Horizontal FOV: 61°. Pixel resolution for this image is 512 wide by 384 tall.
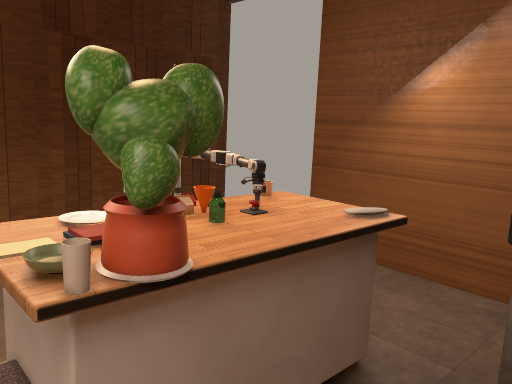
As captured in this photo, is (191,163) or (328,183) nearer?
(328,183)

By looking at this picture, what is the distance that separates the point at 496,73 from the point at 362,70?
125.9 cm

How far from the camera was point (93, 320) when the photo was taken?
1.307 metres

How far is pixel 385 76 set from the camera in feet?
13.639

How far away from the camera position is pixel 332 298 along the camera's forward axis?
2187 mm

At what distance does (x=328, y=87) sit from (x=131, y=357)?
3.833 m

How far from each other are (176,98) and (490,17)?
325.3 cm

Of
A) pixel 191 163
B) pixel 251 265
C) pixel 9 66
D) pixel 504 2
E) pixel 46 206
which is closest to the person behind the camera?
pixel 251 265

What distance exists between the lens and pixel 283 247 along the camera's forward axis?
5.626ft

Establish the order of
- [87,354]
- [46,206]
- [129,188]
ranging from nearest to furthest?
[129,188]
[87,354]
[46,206]

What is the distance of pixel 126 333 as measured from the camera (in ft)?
4.570

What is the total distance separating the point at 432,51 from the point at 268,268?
2.950 metres

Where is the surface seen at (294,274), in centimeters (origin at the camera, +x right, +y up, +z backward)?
(17.4, -37.3, -194.6)

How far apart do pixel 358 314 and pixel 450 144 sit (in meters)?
2.087

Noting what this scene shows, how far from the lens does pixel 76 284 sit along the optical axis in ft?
3.804

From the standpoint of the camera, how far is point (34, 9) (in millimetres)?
4273

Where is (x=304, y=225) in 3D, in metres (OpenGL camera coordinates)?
(0.234, -0.162, -2.077)

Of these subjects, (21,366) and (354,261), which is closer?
(21,366)

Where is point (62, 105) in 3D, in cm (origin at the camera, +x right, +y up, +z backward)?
(-206.3, 92.2, -458.9)

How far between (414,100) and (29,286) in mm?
3637

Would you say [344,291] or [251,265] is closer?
[251,265]

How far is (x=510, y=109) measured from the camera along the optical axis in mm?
3401

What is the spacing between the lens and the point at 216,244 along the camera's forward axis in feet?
5.560
